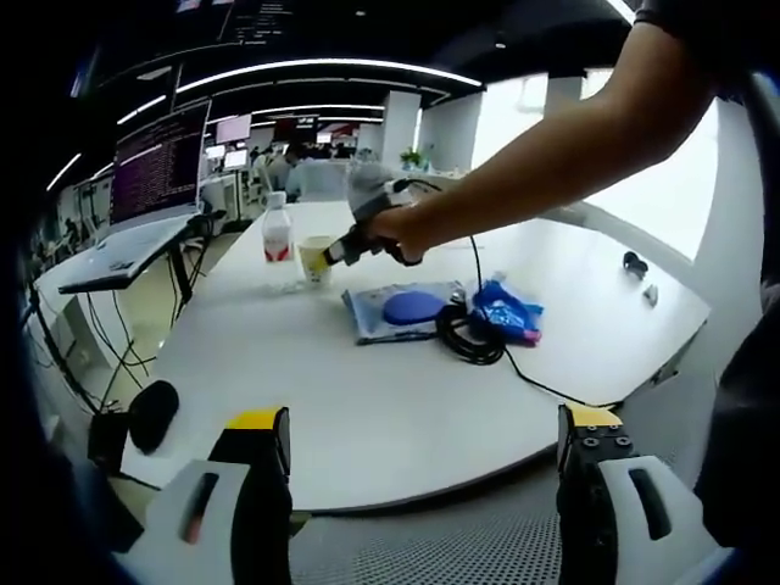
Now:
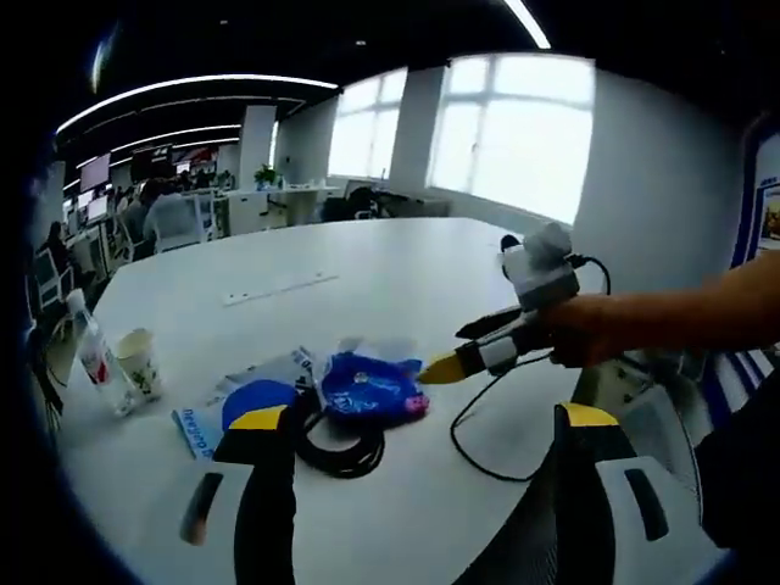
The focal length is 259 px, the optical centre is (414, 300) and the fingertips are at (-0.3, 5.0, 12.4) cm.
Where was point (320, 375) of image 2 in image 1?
[471, 294]
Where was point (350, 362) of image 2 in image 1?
[495, 289]
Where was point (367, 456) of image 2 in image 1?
[492, 353]
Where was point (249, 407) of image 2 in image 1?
[409, 305]
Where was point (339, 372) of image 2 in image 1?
[485, 294]
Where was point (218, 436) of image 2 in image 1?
[378, 316]
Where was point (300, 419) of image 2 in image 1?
[449, 319]
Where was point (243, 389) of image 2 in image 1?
[405, 294]
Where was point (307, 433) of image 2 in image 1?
[454, 328]
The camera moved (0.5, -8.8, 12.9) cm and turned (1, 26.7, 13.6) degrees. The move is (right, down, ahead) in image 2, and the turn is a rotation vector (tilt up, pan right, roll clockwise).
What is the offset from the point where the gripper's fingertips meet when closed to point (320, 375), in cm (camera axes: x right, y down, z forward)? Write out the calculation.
Match in image 1: (471, 294)
Lens distortion: too large to triangulate
Estimated depth ≈ 26.5 cm
Right of the camera ≈ -10.5 cm
Down from the camera ≈ 8.3 cm
From the fingertips = (right, down, depth) − fingertips = (-10.5, 8.3, 26.5) − (-0.3, 5.0, 12.4) = (-10.2, 3.3, 14.1) cm
Between the fingers? no
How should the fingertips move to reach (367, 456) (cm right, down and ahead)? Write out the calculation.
Match in image 1: (492, 353)
Lens distortion: too large to triangulate
Estimated depth ≈ 23.3 cm
Right of the camera ≈ -5.0 cm
Down from the camera ≈ 16.3 cm
From the fingertips = (right, down, depth) − fingertips = (-5.0, 16.3, 23.3) − (-0.3, 5.0, 12.4) = (-4.7, 11.3, 10.9) cm
Between the fingers? no
